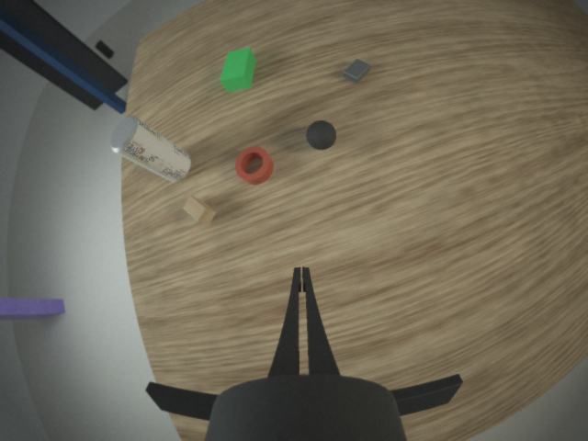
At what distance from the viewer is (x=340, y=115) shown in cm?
32.9

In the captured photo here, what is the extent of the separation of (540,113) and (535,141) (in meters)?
0.078

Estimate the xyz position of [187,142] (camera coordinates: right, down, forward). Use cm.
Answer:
(-18.2, -13.3, 38.2)

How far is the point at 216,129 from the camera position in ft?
1.224

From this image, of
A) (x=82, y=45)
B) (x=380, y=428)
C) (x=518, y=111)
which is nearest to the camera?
(x=380, y=428)

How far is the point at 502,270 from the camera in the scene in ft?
0.790

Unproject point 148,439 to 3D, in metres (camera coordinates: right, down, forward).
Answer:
(-0.906, 1.364, 0.904)

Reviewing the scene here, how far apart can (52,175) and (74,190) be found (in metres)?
0.721

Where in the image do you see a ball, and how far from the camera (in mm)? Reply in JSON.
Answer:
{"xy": [321, 135], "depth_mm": 289}

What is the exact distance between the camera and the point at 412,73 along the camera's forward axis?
1.042ft

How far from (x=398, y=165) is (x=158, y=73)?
561 mm

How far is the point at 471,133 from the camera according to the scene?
0.922 ft

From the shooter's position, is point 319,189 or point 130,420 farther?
point 130,420

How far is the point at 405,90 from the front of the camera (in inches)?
12.40

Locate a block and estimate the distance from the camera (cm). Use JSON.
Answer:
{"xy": [199, 210], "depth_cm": 31.7}

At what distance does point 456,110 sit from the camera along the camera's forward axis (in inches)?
11.49

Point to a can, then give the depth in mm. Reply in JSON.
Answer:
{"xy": [150, 149], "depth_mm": 277}

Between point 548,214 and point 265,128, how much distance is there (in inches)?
18.18

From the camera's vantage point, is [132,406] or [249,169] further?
[132,406]

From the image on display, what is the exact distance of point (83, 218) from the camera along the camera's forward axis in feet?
4.255
